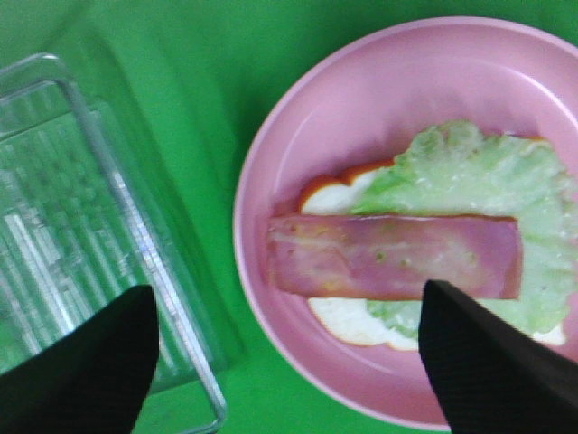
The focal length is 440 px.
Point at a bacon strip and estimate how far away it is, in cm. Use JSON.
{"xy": [362, 257], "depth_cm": 22.4}
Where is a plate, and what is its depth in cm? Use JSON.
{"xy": [504, 76], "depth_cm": 22.0}
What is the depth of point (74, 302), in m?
0.270
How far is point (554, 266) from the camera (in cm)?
22.1
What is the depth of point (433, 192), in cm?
21.8
